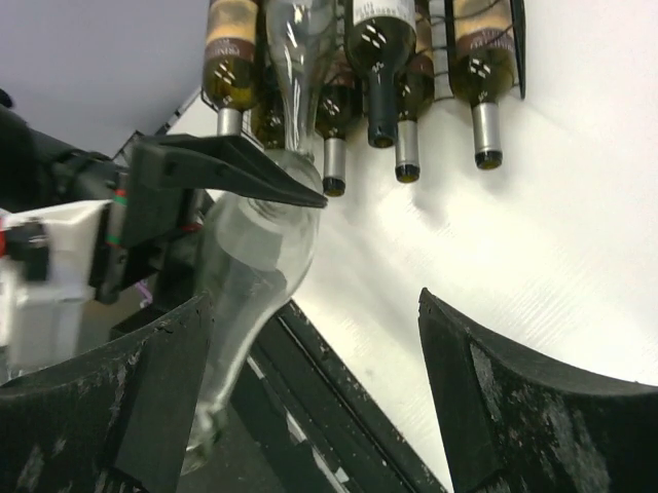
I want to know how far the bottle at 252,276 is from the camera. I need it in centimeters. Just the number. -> 26.7
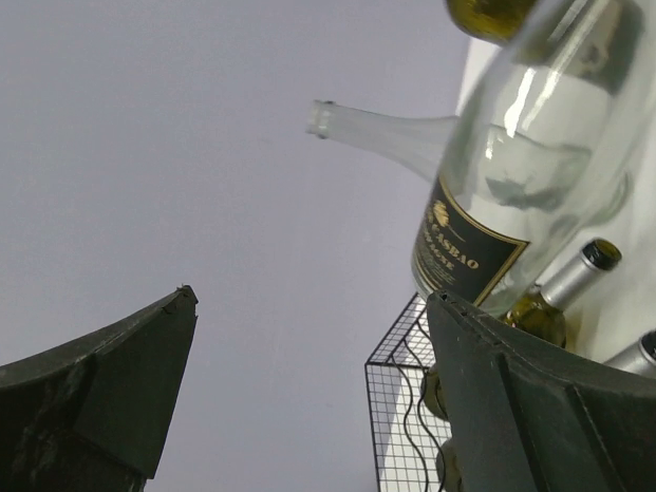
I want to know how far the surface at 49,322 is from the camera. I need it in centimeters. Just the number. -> 63.5
